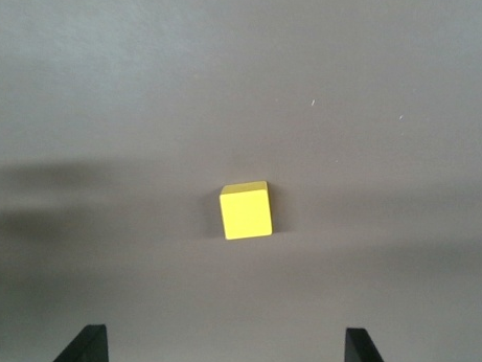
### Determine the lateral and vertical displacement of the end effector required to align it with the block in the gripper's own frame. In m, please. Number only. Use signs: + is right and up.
[0.002, 0.009]

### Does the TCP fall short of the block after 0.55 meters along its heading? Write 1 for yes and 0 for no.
0

